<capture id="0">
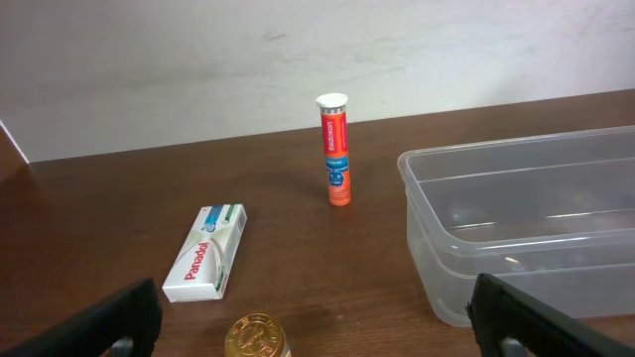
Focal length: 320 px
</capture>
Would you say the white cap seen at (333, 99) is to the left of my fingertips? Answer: No
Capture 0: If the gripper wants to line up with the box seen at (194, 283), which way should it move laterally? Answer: Left
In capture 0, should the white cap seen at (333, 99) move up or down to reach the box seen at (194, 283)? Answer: Down
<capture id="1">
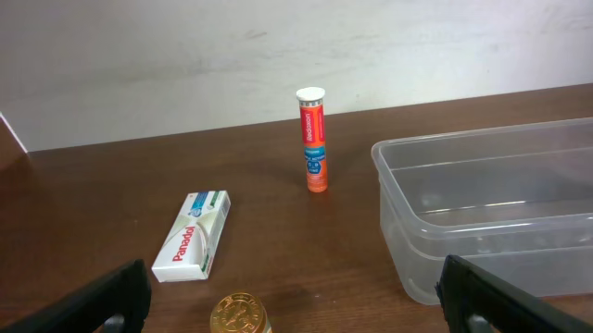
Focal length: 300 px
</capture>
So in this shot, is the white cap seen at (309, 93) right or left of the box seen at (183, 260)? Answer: Right
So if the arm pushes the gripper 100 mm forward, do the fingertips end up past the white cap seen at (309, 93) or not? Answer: No
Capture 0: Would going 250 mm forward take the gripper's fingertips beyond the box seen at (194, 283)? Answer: Yes
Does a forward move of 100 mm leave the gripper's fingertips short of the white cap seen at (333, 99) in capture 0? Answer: Yes
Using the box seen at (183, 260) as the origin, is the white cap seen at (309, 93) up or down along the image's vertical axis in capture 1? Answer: Up
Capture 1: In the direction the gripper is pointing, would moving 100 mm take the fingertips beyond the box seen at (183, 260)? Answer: No
